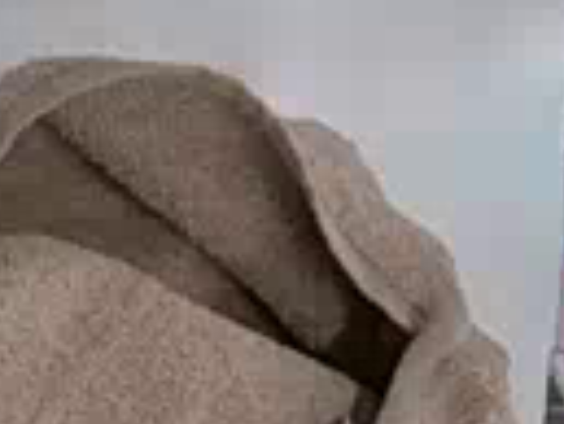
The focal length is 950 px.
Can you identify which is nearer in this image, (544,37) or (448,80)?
(448,80)

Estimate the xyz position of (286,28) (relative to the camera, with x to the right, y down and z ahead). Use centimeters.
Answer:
(0.1, -7.0, 37.7)

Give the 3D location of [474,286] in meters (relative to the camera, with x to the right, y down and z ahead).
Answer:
(0.109, 0.044, 0.553)

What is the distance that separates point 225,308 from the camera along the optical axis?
28.3 cm

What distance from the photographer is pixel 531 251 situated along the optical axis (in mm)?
661

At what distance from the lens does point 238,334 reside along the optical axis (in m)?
0.244

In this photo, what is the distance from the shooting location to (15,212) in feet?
0.770

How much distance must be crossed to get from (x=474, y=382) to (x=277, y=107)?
0.140 m

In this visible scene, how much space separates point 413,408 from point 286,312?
4.9cm

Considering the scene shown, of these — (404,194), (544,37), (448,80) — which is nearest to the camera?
(404,194)

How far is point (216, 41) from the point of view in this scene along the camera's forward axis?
331 millimetres

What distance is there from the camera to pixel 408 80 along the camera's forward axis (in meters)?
0.485

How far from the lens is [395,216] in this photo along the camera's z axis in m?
0.288

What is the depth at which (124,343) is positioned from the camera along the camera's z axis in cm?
21.6

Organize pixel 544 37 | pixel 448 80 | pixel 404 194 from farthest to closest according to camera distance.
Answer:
pixel 544 37 > pixel 448 80 > pixel 404 194

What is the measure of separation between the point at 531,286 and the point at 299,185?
1.396 ft

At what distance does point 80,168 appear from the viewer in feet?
0.835

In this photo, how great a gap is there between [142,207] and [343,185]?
58 mm

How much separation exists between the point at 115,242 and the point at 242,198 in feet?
0.123

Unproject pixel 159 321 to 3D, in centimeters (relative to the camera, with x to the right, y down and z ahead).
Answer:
(-3.0, 2.6, 22.6)

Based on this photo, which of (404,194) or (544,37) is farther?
(544,37)

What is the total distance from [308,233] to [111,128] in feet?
0.219
